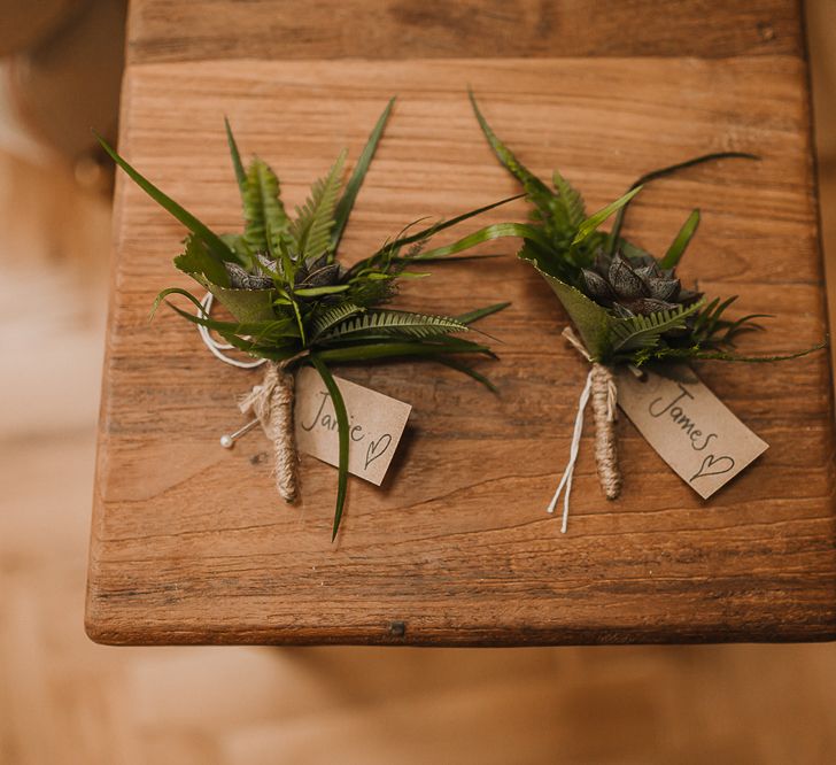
Find the depth of the green leaf at (342, 437). (in meters) Roughly is fine. Answer in a sentence.
From the lens, the green leaf at (342, 437) is about 0.34 m away.
Tell me the distance from the viewpoint to the twine wrapped stem at (602, 419). (in meters) Roughly is fine. Answer in a sentence.
The picture puts the twine wrapped stem at (602, 419) at a depth of 0.36 m.
Estimate the real-world distance between the point at (246, 38) and the kraft paper tag at (688, 426). (in meters) Roughly is fine. Answer in a sentence.
A straight line from the point at (246, 38) to the kraft paper tag at (688, 426) would be 0.20 m long.
So is the boutonniere at (310, 295) further from the camera than 0.69 m, would you say? (Y/N)
N
Where along the depth axis is the point at (165, 45), counting from the camera? (in meters) Roughly is fine. Answer in a sentence.
The distance from the camera to the point at (165, 45) is 0.39 m.
Find out if the kraft paper tag at (688, 426) is farther than 0.2 m from the camera
(Y/N)
Y
Report the point-to-point distance between the twine wrapped stem at (602, 419) and the green leaf at (342, 437). (in meters) Roughly is fine. Answer in a sentence.
The vector from the twine wrapped stem at (602, 419) to the green leaf at (342, 437) has a length of 0.08 m.
